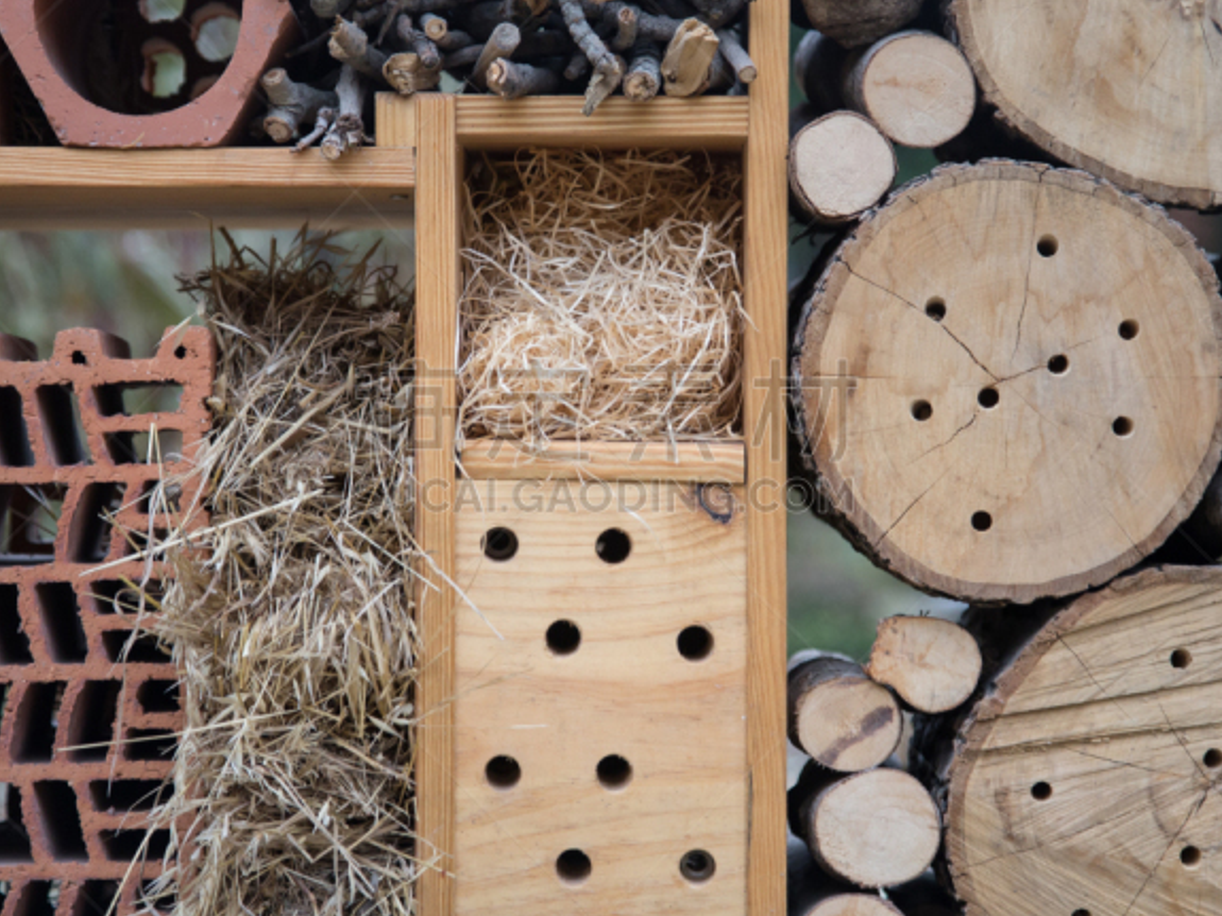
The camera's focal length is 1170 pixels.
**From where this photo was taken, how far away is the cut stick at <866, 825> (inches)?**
about 17.0 in

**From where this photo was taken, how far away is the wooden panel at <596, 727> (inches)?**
about 16.6 in

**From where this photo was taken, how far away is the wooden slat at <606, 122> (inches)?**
about 16.6 in

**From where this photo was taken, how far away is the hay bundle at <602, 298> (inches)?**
about 17.3 in

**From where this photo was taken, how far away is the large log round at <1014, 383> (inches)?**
about 16.6 in

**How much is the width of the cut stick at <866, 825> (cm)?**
about 5.8 cm

